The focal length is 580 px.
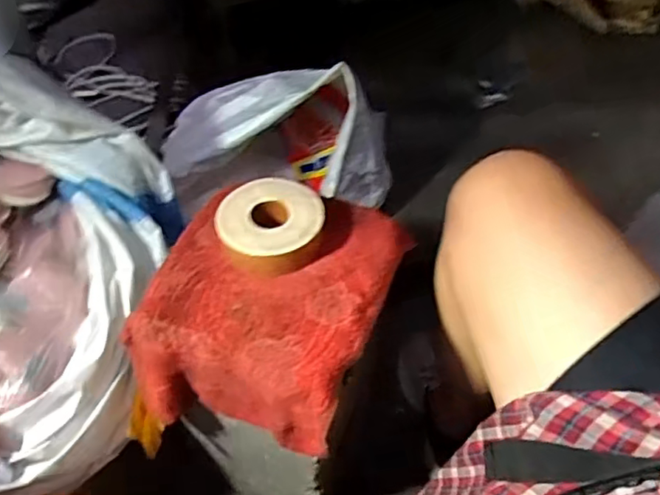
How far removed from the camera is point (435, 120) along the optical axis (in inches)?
54.58

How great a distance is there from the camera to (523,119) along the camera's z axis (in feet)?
4.631

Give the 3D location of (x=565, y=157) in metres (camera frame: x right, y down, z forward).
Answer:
(0.535, -0.202, 1.432)

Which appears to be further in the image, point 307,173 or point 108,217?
point 307,173

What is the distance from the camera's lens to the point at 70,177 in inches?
25.53

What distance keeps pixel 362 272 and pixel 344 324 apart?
0.057 metres

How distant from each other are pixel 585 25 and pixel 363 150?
2.654 ft

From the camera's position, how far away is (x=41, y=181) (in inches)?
26.53

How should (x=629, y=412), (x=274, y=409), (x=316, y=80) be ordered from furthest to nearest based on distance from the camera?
1. (x=316, y=80)
2. (x=274, y=409)
3. (x=629, y=412)

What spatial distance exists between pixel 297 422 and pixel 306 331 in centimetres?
8.3

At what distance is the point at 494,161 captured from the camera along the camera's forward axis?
52.6 cm

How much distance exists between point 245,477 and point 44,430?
0.288 metres

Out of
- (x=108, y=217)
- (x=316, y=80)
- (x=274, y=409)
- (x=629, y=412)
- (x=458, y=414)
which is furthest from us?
(x=316, y=80)

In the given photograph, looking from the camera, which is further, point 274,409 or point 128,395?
point 128,395

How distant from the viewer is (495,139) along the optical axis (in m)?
1.403

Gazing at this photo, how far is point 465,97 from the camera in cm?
140.0

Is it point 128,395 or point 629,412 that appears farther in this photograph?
point 128,395

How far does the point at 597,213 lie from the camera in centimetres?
47.7

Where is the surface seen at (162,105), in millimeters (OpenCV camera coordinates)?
(-406, -339, 1402)

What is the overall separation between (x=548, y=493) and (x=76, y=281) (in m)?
0.508

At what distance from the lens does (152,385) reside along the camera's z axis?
1.734ft

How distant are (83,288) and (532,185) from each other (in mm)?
467

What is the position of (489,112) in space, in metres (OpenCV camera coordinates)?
(0.353, -0.300, 1.396)
